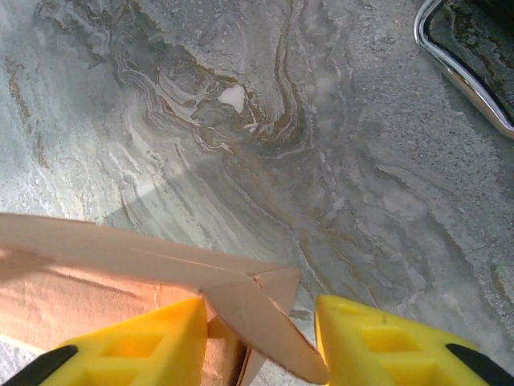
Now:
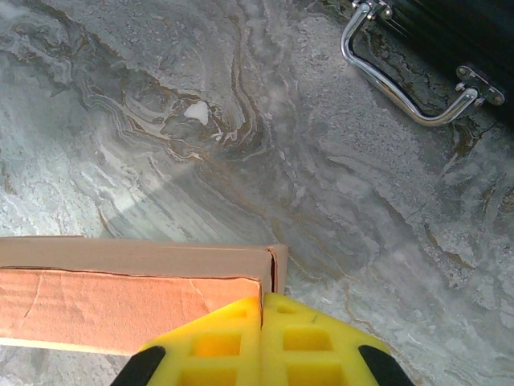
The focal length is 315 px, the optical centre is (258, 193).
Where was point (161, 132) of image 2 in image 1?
[192, 117]
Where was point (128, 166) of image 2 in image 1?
[154, 151]
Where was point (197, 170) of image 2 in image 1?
[225, 163]
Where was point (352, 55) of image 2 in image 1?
[426, 39]
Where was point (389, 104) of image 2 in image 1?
[467, 107]
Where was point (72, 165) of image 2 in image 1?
[101, 143]
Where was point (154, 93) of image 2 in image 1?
[189, 72]
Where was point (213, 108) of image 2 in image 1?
[250, 95]
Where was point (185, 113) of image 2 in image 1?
[220, 98]
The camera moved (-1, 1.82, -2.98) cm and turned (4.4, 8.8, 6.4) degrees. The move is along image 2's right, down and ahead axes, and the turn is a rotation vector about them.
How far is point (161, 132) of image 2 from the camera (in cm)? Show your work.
Match in image 1: (192, 117)
Lens distortion: small
With the camera's turn undone = (192, 117) rotated by (-4.4, -8.8, -6.4) degrees = (134, 150)
Disparity in x = 134 - 161 = -27 px
Pixels from centre = 134 - 258 = -124 px
Depth = (focal length · move right - pixels from centre · move ahead) / disparity = (315 · (-1) - (-124) · (-2.98)) / (-27) = (-315 - 369.52) / (-27) = -684.52 / (-27) = 25.4 cm
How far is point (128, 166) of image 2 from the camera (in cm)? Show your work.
Match in image 1: (154, 151)
Lens distortion: small
With the camera's turn undone = (154, 151) rotated by (-4.4, -8.8, -6.4) degrees = (95, 189)
Disparity in x = 95 - 128 = -33 px
Pixels from centre = 95 - 258 = -163 px
Depth = (focal length · move right - pixels from centre · move ahead) / disparity = (315 · (-1) - (-163) · (-2.98)) / (-33) = (-315 - 485.74) / (-33) = -800.74 / (-33) = 24.3 cm
